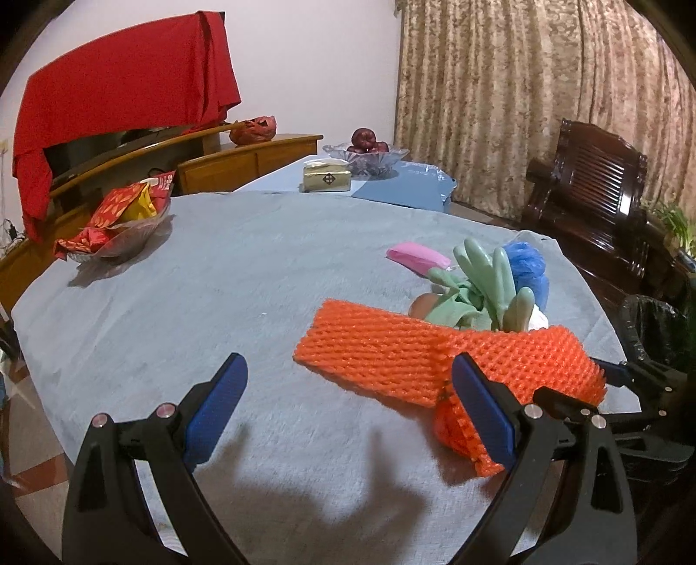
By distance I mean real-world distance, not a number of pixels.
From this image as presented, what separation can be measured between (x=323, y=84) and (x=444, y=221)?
5.856ft

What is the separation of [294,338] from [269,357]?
0.106ft

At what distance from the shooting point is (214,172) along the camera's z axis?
1.040 metres

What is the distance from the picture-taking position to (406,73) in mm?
1887

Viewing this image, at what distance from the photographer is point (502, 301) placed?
7.83 inches

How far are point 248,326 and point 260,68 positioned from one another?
1.747m

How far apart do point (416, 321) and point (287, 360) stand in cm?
11.8

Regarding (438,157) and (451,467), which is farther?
(438,157)

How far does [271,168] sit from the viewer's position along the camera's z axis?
1256mm

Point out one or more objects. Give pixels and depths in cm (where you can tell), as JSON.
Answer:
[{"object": "orange foam net", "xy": [417, 348]}, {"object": "pink packet", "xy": [417, 257], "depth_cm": 33.7}, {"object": "tissue box", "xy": [326, 176], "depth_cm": 60.1}, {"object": "dark wooden armchair", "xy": [596, 196]}, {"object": "fruit bowl", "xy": [367, 152], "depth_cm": 73.7}]

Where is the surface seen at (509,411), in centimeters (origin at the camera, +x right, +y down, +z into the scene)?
(5.1, 4.0, 6.7)

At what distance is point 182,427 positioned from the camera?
0.060 metres

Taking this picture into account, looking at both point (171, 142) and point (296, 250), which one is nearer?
point (296, 250)

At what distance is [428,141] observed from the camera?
2.102 metres

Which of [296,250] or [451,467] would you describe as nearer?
[451,467]

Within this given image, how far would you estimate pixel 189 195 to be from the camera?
2.155 ft

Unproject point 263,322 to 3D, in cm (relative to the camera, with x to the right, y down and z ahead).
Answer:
(-9.0, 3.8, 26.9)

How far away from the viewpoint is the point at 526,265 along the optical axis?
23.4 centimetres
